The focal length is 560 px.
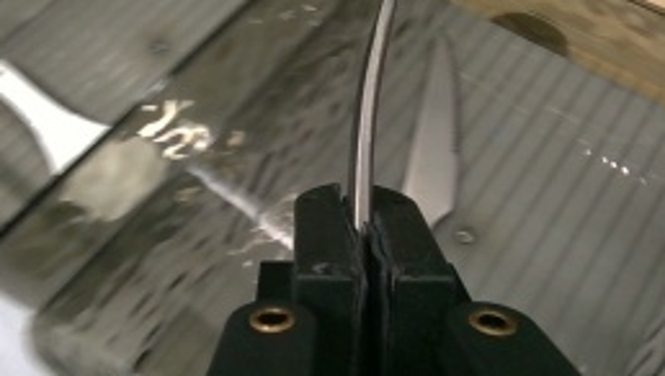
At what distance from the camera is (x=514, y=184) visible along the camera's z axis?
245 mm

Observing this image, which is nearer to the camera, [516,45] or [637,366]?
[637,366]

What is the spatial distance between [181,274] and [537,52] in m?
0.196

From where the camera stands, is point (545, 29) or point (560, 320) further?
point (545, 29)

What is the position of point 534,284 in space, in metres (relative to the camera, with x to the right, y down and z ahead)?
(0.079, 0.038, 0.226)

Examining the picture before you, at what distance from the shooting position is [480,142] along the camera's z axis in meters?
0.254

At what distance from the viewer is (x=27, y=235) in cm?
16.3

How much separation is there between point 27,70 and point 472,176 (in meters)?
0.226

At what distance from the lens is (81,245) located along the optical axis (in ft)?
0.622

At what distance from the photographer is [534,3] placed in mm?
279

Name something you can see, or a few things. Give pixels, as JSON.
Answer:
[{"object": "knife", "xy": [377, 60]}]

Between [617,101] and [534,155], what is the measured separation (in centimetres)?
5.1

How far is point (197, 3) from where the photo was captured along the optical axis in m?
0.296

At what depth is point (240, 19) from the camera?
193mm

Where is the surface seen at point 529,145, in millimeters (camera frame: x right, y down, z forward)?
(86, -19, 254)

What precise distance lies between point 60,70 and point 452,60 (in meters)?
0.196

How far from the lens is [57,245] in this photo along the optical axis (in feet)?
0.585

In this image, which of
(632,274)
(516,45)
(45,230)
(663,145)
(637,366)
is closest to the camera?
(45,230)
